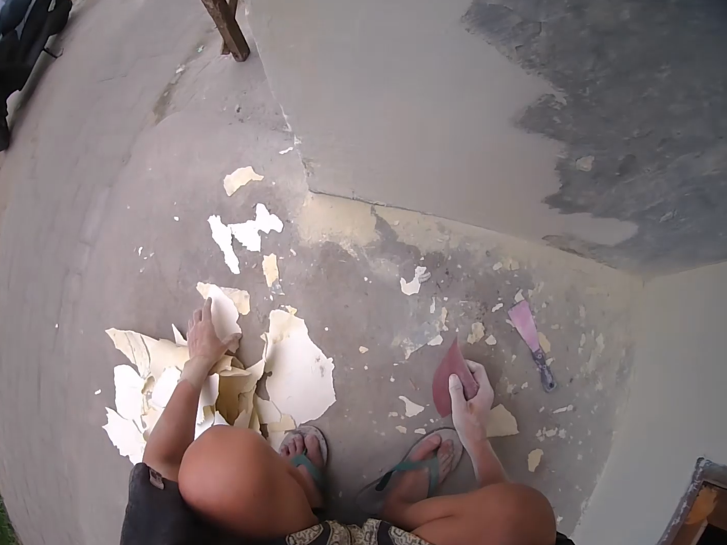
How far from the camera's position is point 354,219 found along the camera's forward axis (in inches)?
25.02

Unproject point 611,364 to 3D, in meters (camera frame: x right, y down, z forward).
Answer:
(0.576, 0.205, 0.537)

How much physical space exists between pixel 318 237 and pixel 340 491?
1.739 ft

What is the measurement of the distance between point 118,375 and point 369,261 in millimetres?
702

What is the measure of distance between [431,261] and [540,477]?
0.542m

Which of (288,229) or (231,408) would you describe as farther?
(288,229)

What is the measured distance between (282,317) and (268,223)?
0.202 m

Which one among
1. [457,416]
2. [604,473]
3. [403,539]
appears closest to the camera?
[403,539]

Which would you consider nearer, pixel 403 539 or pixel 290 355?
pixel 403 539

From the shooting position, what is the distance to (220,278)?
0.632 meters

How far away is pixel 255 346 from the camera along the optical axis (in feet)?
1.977

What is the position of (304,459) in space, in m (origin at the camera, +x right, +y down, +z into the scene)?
(-0.108, 0.355, 0.515)

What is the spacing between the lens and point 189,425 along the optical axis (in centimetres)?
38.1

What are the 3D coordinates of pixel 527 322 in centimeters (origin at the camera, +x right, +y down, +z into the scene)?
(33.5, 9.9, 57.6)

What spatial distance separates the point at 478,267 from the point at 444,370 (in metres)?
0.226

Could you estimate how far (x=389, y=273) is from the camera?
61.2 cm

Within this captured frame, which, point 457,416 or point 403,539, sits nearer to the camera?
point 403,539

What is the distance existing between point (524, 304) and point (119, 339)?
938mm

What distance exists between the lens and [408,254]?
61.8 cm

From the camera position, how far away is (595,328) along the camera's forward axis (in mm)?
560

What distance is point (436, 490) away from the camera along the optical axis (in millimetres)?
502

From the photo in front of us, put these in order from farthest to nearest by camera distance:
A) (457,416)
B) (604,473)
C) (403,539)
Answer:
(604,473)
(457,416)
(403,539)

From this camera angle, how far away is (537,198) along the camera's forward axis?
43.1 centimetres
